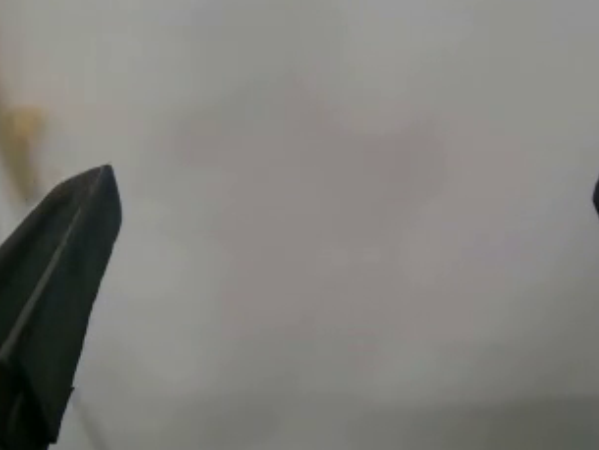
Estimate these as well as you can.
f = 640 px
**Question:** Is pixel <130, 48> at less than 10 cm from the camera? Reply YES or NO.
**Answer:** NO

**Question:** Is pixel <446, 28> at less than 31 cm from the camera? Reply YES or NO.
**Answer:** YES

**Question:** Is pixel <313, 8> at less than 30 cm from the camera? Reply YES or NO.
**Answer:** YES

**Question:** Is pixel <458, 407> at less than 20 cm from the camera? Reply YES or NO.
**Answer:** NO

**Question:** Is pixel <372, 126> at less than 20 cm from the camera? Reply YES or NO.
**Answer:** NO

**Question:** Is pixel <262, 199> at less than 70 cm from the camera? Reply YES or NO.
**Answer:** YES

